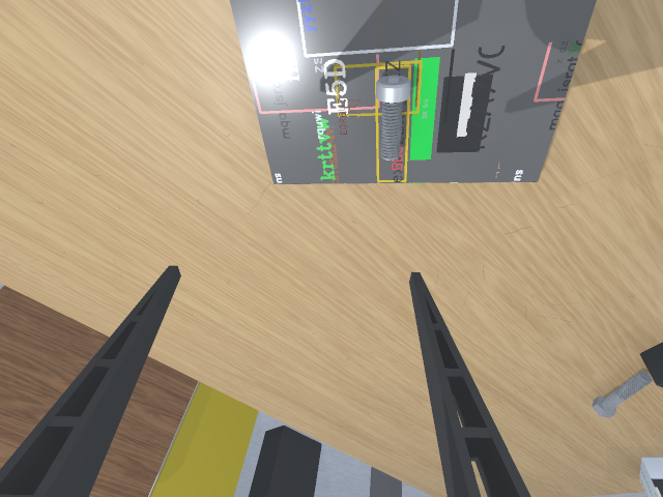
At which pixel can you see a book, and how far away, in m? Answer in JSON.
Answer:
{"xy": [454, 69], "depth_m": 0.197}

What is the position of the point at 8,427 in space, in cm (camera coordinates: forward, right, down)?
(106.5, -94.5, 52.3)

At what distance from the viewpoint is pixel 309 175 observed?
0.26 meters

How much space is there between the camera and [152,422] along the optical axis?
52.01 inches

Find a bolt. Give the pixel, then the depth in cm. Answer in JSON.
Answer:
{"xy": [392, 112], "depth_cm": 20.2}

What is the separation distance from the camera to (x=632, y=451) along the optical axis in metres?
0.49

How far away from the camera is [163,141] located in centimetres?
26.7

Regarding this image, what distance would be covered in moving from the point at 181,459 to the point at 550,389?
6.303 feet

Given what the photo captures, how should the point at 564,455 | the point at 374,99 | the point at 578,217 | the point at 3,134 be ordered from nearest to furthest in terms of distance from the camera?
the point at 374,99 → the point at 578,217 → the point at 3,134 → the point at 564,455

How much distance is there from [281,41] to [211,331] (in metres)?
0.34

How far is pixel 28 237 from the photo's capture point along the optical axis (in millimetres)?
365

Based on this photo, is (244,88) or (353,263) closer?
(244,88)

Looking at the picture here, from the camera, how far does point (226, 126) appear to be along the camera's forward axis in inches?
9.91

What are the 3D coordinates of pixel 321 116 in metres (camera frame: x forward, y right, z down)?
(0.225, -0.006, -0.082)

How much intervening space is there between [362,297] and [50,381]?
4.298ft

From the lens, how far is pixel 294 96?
0.22 m

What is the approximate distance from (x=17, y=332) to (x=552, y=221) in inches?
60.04

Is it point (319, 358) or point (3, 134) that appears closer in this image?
point (3, 134)

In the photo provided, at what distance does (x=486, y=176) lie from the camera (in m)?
0.24
